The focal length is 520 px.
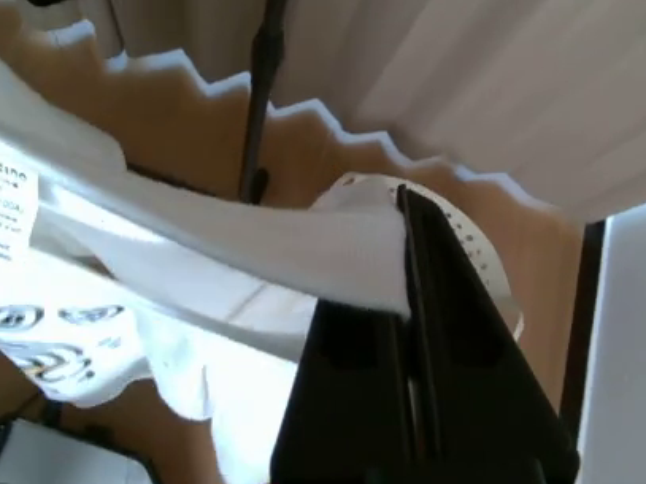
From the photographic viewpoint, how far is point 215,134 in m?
1.373

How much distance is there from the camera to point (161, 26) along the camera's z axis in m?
1.237

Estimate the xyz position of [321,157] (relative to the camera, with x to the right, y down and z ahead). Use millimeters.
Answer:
(-2, -236, 1417)

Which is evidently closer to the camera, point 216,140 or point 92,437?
point 92,437

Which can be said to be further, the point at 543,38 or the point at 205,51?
the point at 205,51

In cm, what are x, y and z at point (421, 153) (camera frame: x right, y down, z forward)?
(28.0, -25.4, 143.1)

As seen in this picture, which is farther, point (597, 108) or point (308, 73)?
point (308, 73)

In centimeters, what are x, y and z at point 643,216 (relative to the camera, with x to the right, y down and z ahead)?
(83.9, -6.7, 128.5)

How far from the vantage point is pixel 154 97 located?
1366 mm

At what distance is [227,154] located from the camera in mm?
1364

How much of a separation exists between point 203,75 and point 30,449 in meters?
0.943

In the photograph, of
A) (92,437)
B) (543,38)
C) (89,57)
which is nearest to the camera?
(543,38)

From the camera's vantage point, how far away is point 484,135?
1.253 m

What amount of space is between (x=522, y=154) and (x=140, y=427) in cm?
110.6

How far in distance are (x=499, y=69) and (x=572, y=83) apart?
0.144m

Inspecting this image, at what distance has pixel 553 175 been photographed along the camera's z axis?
4.293 feet

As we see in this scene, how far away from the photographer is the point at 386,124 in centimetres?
136.7

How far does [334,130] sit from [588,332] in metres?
0.894

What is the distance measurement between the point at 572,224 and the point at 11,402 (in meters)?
1.530

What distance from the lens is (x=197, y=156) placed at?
134.4cm

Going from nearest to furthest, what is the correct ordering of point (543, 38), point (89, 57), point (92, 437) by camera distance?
point (543, 38), point (92, 437), point (89, 57)

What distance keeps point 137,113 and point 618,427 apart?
1402mm

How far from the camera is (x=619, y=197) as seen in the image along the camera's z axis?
1.295 m
